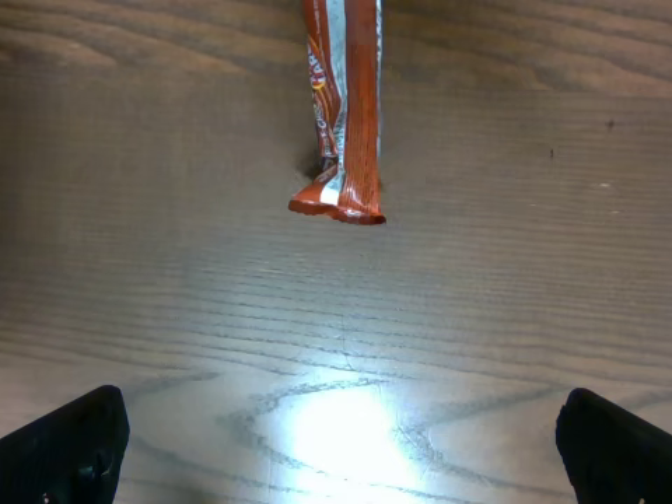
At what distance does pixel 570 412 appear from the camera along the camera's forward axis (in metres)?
0.092

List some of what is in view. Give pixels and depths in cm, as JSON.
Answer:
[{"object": "thin orange wrapper", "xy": [343, 114], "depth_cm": 22.6}]

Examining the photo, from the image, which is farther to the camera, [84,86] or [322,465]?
[322,465]

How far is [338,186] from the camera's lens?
0.232 meters

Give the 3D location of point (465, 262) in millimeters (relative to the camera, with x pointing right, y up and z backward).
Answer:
(79, -6, -276)

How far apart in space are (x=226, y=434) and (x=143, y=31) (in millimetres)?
248

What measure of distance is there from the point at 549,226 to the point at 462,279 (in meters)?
0.061

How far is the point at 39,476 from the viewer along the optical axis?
7.2 centimetres

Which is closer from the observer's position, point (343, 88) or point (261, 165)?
point (343, 88)

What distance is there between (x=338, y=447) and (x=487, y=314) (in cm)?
12.8

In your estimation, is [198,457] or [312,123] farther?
[198,457]

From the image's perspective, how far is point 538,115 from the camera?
264 mm

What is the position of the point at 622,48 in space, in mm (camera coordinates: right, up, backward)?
(166, 118, -259)

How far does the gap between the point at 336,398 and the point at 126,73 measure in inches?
9.09

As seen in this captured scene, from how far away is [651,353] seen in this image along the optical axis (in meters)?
0.284

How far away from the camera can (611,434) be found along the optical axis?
78 mm

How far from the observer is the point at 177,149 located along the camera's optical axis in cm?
26.6

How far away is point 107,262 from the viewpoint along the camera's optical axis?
275 mm
